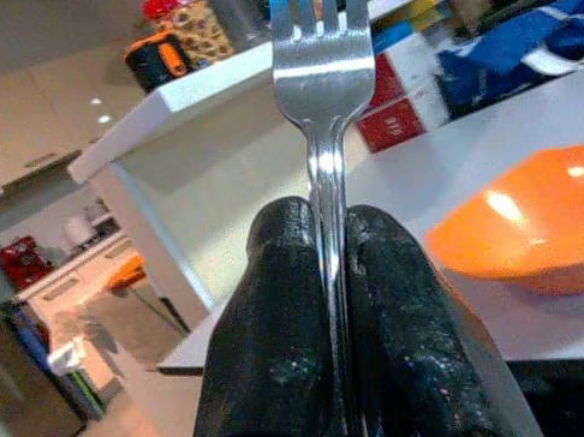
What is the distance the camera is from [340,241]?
8.8 centimetres

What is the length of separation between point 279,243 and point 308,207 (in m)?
0.019

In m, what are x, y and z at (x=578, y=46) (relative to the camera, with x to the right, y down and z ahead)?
(0.520, -0.313, 0.864)

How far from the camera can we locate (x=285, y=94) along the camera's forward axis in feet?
0.365

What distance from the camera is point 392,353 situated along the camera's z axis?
0.060 meters

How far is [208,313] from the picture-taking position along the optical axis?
0.746m

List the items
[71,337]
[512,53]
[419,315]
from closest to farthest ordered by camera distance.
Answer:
1. [419,315]
2. [512,53]
3. [71,337]

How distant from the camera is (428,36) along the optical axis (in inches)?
40.69

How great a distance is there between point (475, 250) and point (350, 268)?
0.338 m

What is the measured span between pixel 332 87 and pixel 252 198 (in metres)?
0.734

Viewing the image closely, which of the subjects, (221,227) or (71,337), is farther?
(71,337)

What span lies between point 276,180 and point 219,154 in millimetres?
121

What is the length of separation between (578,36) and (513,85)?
0.133 m

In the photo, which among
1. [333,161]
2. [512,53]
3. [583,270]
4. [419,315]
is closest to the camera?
[419,315]

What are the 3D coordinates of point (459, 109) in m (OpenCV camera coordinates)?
(0.359, -0.234, 1.030)

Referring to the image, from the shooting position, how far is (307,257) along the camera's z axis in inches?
2.97

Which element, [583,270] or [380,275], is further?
[583,270]

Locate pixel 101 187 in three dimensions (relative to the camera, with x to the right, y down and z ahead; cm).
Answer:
(-29.5, -4.8, 75.0)

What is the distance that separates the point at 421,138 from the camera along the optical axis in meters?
0.999

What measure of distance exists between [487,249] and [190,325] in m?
0.537

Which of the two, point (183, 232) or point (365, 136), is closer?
point (183, 232)

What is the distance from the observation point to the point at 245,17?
777 mm

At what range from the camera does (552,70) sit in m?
0.869
